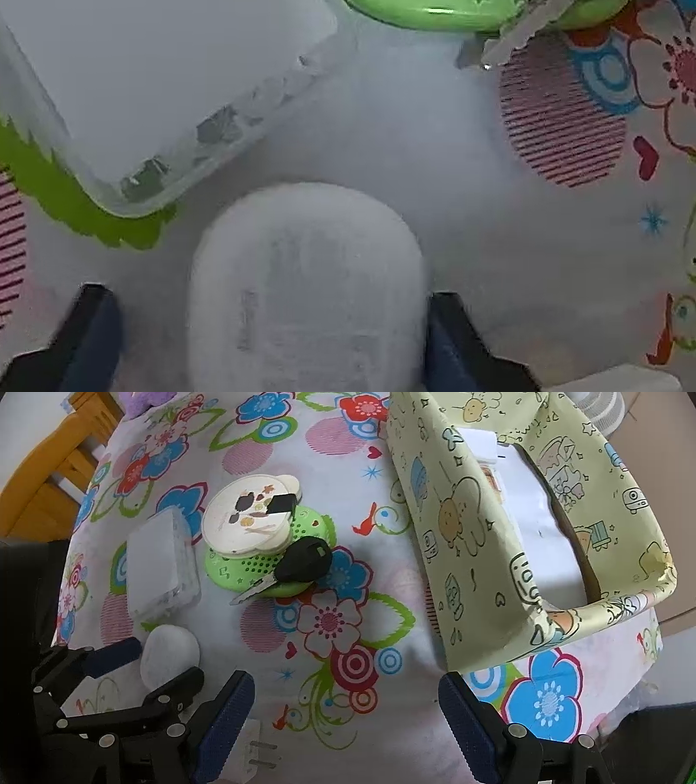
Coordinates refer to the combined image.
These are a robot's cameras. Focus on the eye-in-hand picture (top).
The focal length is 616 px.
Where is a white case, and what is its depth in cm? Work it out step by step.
Pixel: (306, 321)
Opposite edges: (187, 311), (424, 331)
Size in pixels = sqrt((424 - 187)^2 + (331 - 311)^2) = 238 px
Real size ≈ 4.5 cm
Distance from the camera = focal length * real size / size in pixels = 616 * 4.5 / 238 = 11.6 cm
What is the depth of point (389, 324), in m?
0.107
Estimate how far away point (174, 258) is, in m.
0.129
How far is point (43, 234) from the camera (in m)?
0.130
